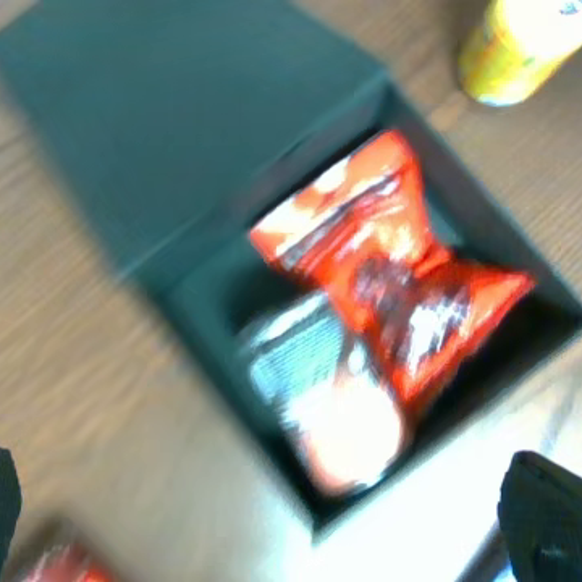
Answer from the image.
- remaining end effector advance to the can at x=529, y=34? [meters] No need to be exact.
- Roughly 0.25 meters ahead of the tips.
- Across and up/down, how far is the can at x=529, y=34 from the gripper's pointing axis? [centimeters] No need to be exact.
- Move 15 centimeters to the right and 7 centimeters up.
